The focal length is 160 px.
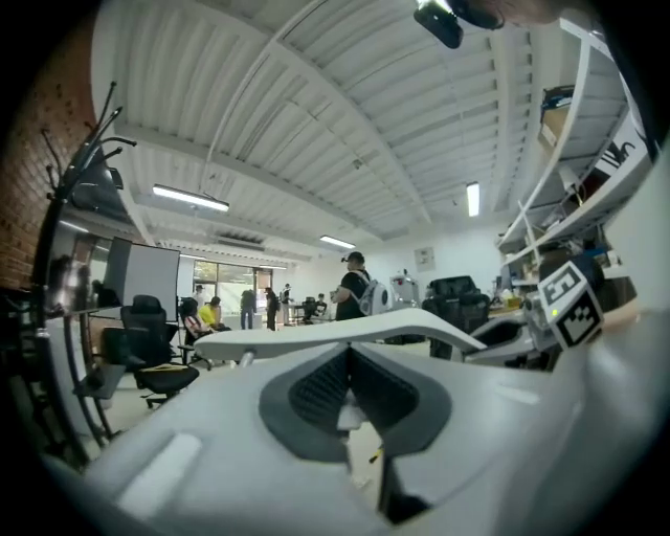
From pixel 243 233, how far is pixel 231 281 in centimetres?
145.3

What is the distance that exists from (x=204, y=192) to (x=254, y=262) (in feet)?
8.743

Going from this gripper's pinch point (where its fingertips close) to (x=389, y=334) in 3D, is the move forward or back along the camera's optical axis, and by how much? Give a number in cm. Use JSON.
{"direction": "forward", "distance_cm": 3.6}

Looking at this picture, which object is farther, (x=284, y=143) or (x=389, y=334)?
(x=284, y=143)

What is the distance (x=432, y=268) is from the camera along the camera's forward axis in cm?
311.4

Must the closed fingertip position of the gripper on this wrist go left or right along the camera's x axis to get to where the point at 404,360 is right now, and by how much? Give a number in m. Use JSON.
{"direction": "right", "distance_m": 0.025}

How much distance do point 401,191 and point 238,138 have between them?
239.6cm

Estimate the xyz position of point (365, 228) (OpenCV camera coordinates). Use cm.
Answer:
(56.5, -89.8, 351.2)

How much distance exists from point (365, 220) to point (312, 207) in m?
1.325

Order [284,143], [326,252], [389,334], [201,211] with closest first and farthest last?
[389,334]
[284,143]
[201,211]
[326,252]

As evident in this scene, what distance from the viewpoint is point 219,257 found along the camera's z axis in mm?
3834

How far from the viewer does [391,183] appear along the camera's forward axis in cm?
220.2

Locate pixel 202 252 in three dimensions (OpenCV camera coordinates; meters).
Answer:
(-3.940, -0.433, 3.638)

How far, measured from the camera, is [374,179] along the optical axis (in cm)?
211.4

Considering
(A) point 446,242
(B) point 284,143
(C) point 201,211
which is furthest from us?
(A) point 446,242

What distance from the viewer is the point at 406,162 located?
1761 mm

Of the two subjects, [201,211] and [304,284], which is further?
[304,284]

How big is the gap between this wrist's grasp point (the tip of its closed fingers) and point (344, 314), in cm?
157.4

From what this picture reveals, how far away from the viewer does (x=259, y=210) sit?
2.687 metres

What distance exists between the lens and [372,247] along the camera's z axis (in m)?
4.217

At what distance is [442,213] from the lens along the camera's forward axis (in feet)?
9.629

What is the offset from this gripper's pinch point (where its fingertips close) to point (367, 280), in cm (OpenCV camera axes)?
(28.1, 7.6, 156.7)

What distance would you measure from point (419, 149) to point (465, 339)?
7.196 ft

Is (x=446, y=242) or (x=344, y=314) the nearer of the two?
(x=344, y=314)

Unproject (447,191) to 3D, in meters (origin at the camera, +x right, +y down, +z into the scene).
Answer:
(1.806, -1.310, 2.229)

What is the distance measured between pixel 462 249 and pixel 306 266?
4.037m

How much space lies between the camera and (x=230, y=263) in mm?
3990
